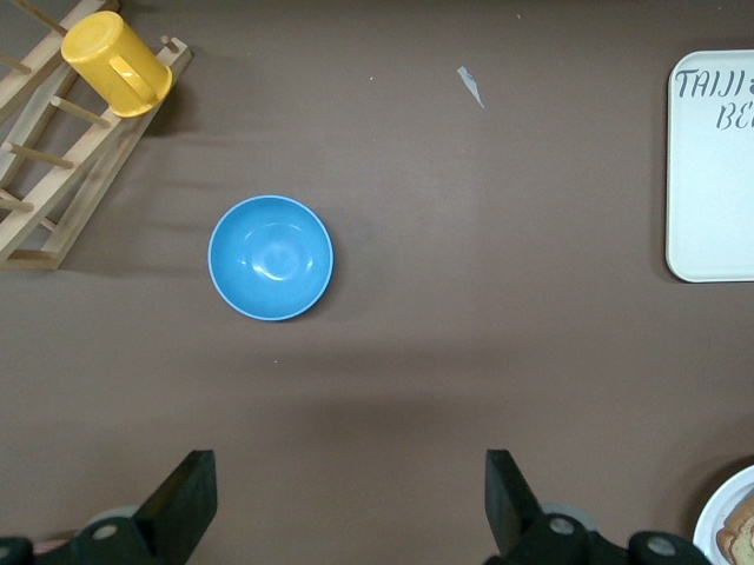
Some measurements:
> Am I, at my fingertips, closer than 7 inches to the blue bowl @ x=271, y=259? (Y/N)
N
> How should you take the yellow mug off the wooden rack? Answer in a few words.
Grip it firmly and lift gently.
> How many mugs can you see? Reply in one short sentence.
There is one mug in view.
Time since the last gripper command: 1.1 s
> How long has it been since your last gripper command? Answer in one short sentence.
It has been 1.1 s since the last gripper command.
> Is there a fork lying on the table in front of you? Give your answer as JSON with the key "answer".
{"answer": "no"}
